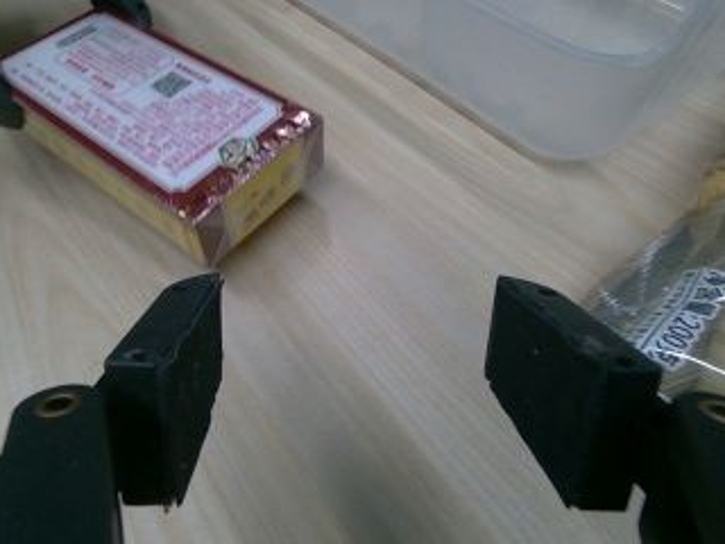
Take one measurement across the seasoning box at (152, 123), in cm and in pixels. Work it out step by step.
Real span ~ 6.1 cm
Opposite edges: (104, 188), (202, 58)
Span in pixels = sqrt((202 - 104)**2 + (188 - 58)**2) = 163 px
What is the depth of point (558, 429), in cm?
7.6
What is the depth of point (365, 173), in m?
0.196
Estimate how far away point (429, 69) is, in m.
0.211
